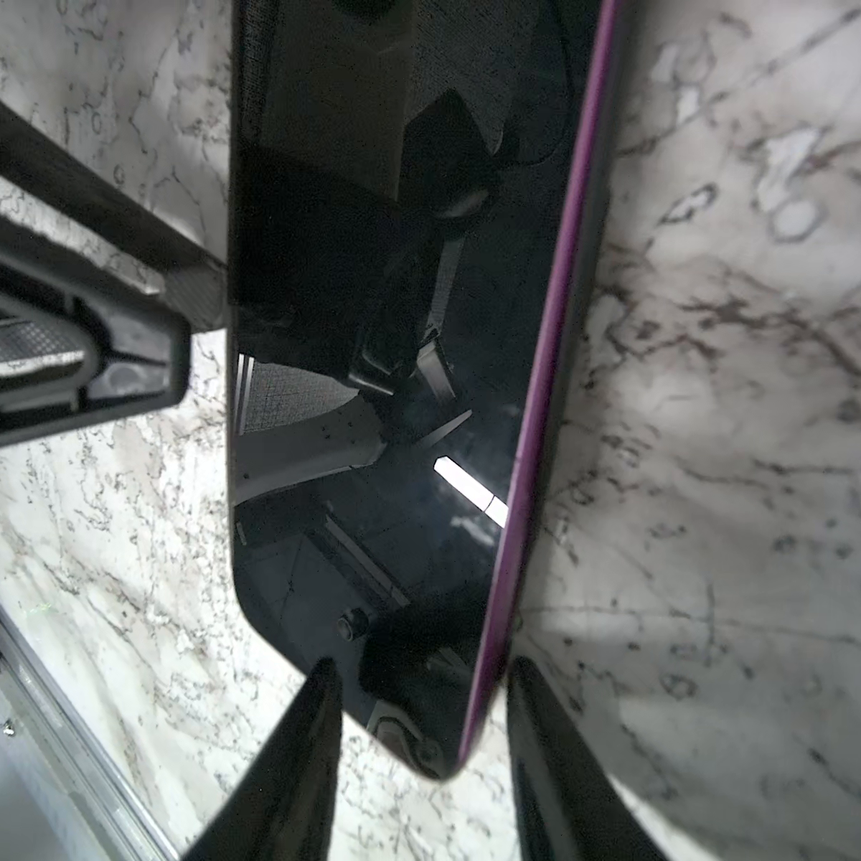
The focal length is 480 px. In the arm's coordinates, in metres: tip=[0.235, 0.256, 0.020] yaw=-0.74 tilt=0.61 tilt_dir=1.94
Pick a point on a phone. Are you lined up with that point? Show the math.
Phone: pixel (410, 548)
Spot straight below the gripper: (435, 672)
Error right in the picture ≈ -0.007 m
Error up in the picture ≈ 0.024 m
Picture right, in the arm's axes = (cos(yaw), sin(yaw)) = (cos(-0.74), sin(-0.74)) = (0.738, -0.674)
Picture up, in the arm's axes = (-sin(yaw), cos(yaw)) = (0.674, 0.738)
Move = error right × picture right + error up × picture up = -0.007 × (0.738, -0.674) + 0.024 × (0.674, 0.738) = (0.011, 0.022) m
Goal = tip + move = (0.235, 0.256) + (0.011, 0.022) = (0.246, 0.278) m
Length of the move = √(0.011² + 0.022²) = 0.025 m
Lined up (within 0.02 m)? 0.025 ≥ 0.02, so no
